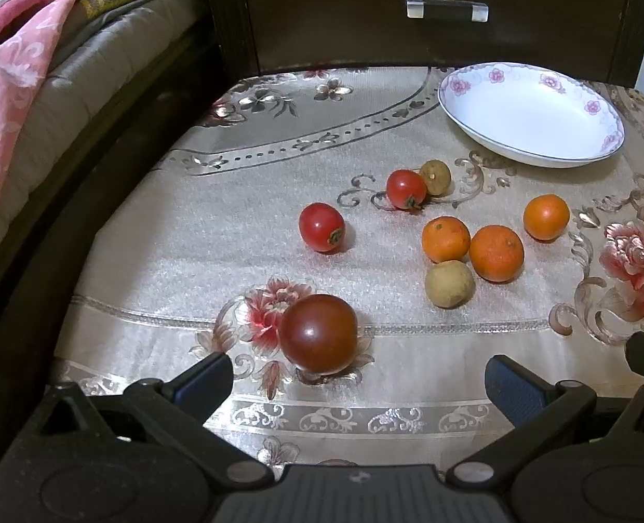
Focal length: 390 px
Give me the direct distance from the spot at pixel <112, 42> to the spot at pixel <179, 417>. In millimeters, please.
Approx. 318 mm.
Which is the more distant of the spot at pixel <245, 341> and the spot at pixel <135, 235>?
The spot at pixel <135, 235>.
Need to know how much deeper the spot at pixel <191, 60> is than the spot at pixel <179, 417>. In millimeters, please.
Approx. 326 mm.
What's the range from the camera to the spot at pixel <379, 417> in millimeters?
Approx. 185 mm.
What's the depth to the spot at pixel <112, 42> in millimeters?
Approx. 254 mm.
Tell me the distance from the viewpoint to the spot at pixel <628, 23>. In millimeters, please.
Approx. 284 mm.
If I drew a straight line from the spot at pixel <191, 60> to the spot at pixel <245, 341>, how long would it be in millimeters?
Approx. 360 mm.
